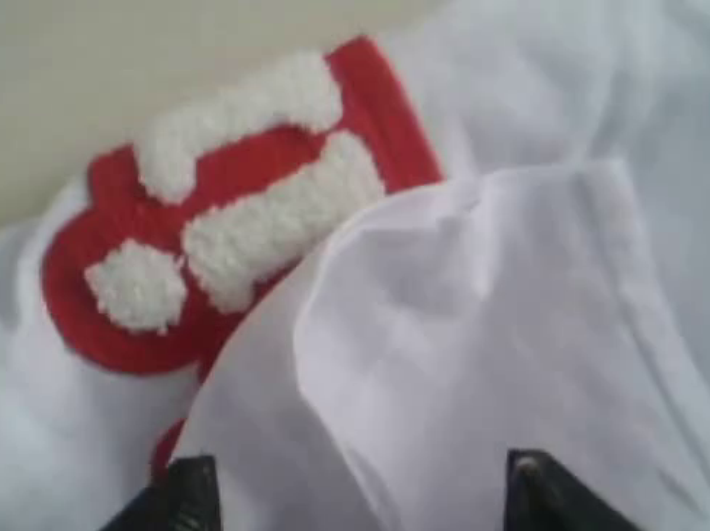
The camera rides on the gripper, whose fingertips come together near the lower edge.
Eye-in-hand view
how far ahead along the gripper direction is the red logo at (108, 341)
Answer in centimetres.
About 5.3 cm.
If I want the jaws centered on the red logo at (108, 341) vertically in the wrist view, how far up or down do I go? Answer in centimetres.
Looks like 0.8 cm up.
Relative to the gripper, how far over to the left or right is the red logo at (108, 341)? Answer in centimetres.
About 5.8 cm left, I think.
